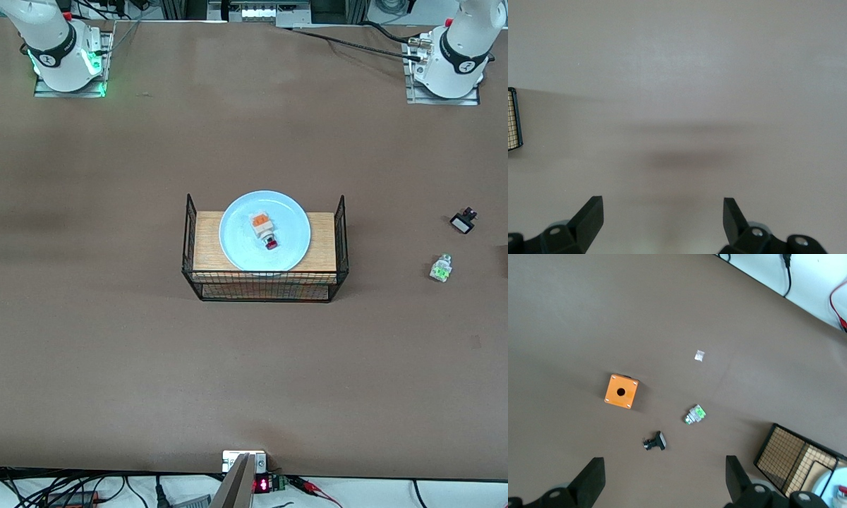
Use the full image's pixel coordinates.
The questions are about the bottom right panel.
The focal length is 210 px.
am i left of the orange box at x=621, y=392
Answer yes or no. No.
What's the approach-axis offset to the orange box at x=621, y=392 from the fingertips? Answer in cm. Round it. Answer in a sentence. The along-axis distance from the fingertips to the orange box at x=621, y=392 works out to 39 centimetres.
